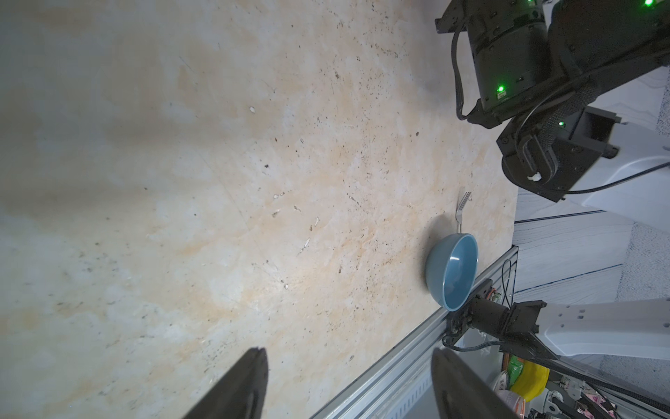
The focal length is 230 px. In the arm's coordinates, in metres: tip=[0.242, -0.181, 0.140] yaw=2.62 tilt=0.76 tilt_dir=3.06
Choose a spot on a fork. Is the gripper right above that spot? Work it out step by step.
Fork: at (466, 197)
Where the gripper would land: (241, 266)
Gap right in the image ≈ 0.387 m
Gap up in the image ≈ 0.033 m
Image right, in the arm's axes = (cos(yaw), sin(yaw)) = (cos(2.62), sin(2.62)) = (-0.867, 0.498)
Image up, in the arm's axes = (-sin(yaw), cos(yaw)) = (-0.498, -0.867)
Move = gap right × image right + gap up × image up = 0.387 × (-0.867, 0.498) + 0.033 × (-0.498, -0.867) = (-0.352, 0.164) m
Target = tip + move = (0.242, -0.181) + (-0.352, 0.164) = (-0.110, -0.017) m
Distance to move = √((-0.352)² + 0.164²) = 0.388 m
Lined up (within 0.02 m)? 0.388 ≥ 0.02, so no
